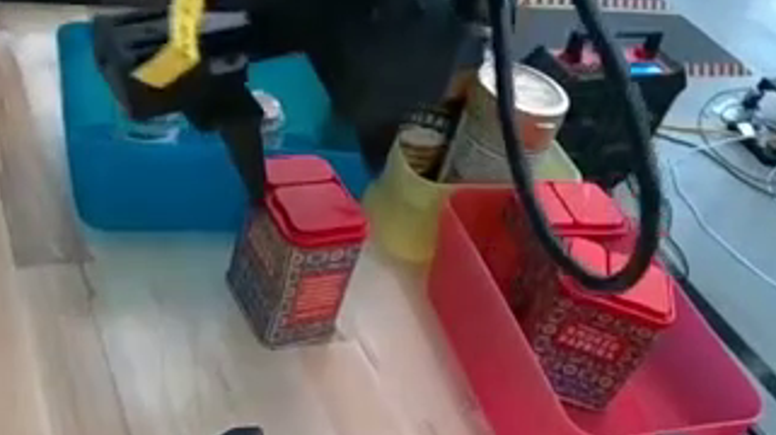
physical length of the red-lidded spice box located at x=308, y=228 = 3.8 inches.
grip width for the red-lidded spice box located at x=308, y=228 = 2.5 inches.
